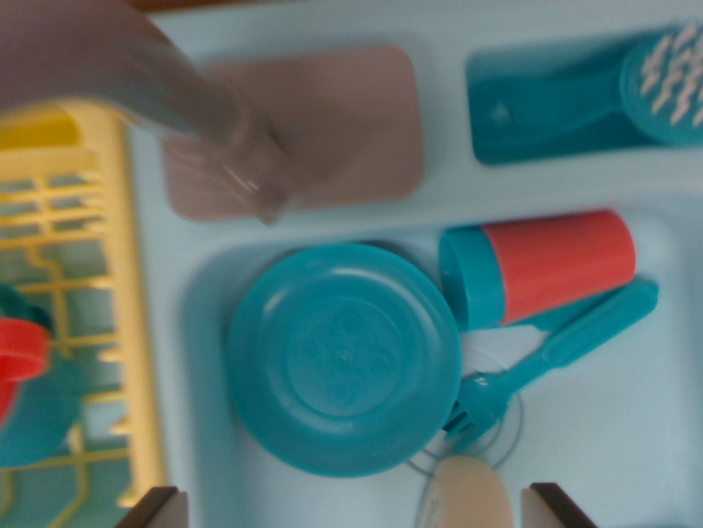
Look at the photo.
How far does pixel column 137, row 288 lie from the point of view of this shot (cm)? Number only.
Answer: 22.4
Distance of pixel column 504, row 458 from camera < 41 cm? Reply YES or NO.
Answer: YES
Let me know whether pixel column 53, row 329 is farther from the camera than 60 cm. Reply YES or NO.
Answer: NO
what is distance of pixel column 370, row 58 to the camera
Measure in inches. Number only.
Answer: 8.2
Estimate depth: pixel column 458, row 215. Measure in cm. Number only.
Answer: 23.1
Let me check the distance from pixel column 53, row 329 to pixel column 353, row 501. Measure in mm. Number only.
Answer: 148
